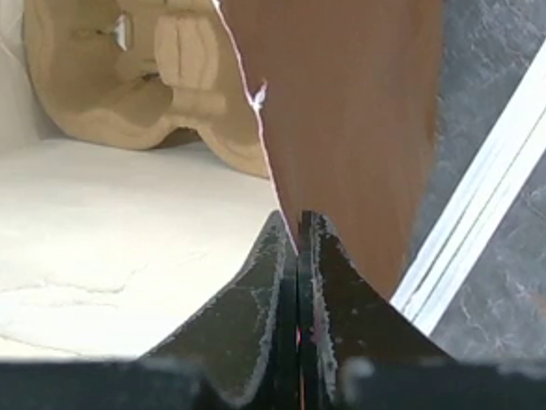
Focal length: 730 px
Pixel (68,81) sits 37.0 centimeters from the camera.
Pixel (442,179) is at a depth of 44.6 centimeters.
Depth-wise, of pixel (34,136) and pixel (448,77), the nearer is pixel (34,136).
Pixel (507,41) and pixel (491,319) sit about 17.5 centimeters from each other.
Pixel (507,41) is at a depth of 42.7 centimeters.
From the lens, pixel (485,71) is about 43.1 centimeters away.
A straight line from pixel (485,71) to pixel (448,77) would be 2.3 centimeters long.
